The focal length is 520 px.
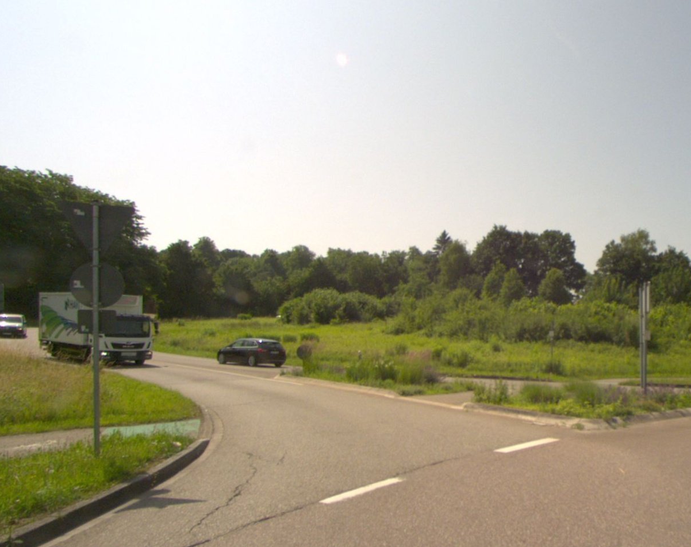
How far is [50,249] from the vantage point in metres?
87.4

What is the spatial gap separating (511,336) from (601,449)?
1162 inches

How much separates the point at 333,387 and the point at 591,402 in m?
9.40

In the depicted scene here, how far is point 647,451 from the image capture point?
6756 mm

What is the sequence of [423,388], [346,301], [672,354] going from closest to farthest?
[423,388] → [672,354] → [346,301]

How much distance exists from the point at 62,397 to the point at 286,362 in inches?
678

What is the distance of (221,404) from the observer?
1553 cm

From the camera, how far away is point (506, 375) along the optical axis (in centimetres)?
2264

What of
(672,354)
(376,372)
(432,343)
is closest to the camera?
(376,372)

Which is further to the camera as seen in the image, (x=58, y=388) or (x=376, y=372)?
(x=376, y=372)

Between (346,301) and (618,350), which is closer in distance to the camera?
(618,350)

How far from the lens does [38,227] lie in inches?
3351

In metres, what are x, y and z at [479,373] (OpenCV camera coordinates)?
(6.29, 4.61, 23.61)

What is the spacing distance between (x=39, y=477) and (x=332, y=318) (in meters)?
56.0

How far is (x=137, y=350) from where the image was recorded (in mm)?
29395

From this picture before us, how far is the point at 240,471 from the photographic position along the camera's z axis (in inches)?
303

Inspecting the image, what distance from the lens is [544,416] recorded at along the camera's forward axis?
9.82 meters

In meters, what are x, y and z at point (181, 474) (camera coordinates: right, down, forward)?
(-2.07, 2.71, 7.63)

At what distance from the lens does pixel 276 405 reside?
14.9m

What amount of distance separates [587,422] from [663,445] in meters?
1.81

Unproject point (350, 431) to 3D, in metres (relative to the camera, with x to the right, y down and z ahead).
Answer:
(0.17, 3.07, 10.30)

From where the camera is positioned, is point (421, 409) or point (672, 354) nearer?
point (421, 409)

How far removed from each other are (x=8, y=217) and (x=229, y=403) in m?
78.0
